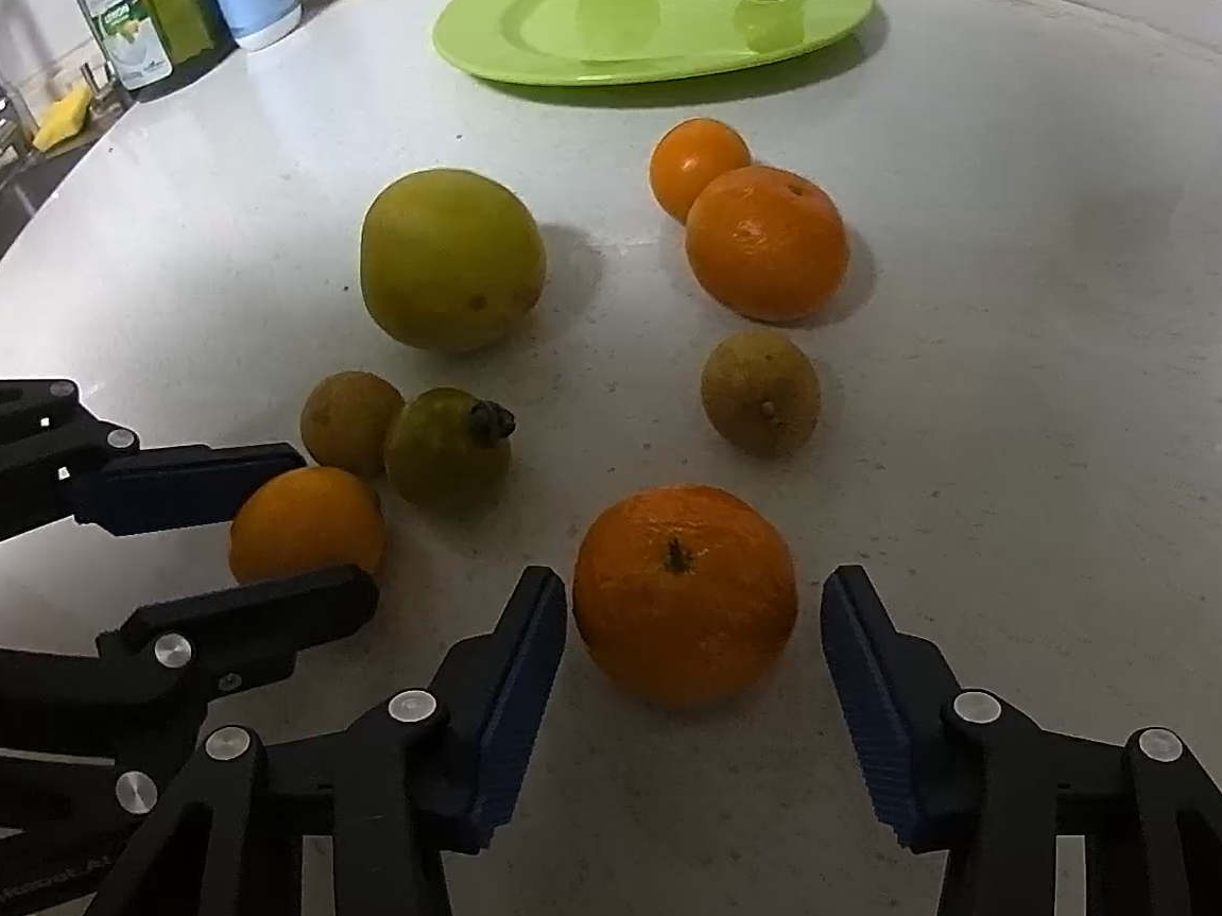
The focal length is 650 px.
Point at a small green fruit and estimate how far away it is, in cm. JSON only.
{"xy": [445, 448], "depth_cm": 13.1}
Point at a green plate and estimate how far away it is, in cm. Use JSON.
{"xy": [527, 22], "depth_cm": 29.4}
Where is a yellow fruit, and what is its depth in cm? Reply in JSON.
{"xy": [450, 252], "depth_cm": 14.3}
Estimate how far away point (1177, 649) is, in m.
0.12
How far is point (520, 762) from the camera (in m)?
0.08
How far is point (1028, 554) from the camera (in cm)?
13.5
